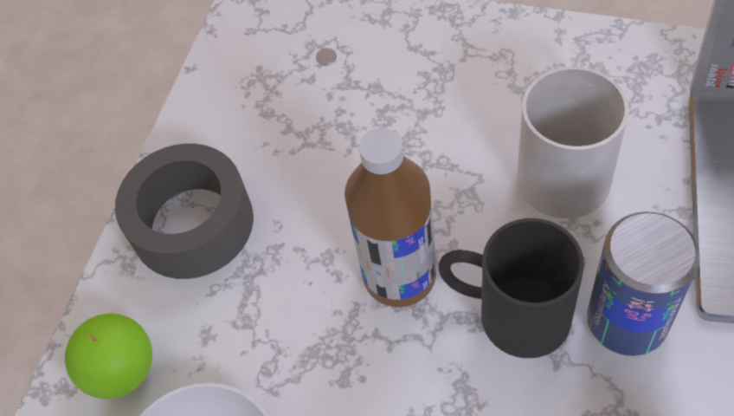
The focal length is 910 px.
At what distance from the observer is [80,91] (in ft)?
5.940

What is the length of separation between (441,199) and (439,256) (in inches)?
2.32

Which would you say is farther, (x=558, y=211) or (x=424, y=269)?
(x=558, y=211)

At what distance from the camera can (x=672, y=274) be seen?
631mm

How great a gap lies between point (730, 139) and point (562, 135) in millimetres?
148

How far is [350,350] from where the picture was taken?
2.481ft

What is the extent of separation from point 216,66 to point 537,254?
400 mm

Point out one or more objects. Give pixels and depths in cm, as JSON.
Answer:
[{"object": "mug", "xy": [527, 276], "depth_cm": 76.9}, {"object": "can", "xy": [641, 282], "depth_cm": 63.0}, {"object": "coin", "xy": [325, 56], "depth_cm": 92.5}, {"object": "bottle", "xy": [391, 221], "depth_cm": 65.6}]

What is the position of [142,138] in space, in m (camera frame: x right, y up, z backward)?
(-0.429, 0.133, -1.733)

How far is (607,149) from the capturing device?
0.722 metres

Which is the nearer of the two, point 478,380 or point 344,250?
point 478,380

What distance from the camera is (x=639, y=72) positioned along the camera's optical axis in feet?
2.879

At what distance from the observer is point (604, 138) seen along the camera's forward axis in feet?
2.627

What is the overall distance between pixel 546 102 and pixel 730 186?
17.6cm

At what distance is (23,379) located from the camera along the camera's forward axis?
1.494 metres

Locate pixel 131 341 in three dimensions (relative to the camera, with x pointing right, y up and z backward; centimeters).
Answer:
(-18.7, -10.6, -72.0)

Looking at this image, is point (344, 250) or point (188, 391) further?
point (344, 250)

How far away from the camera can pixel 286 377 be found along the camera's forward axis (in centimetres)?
74.9
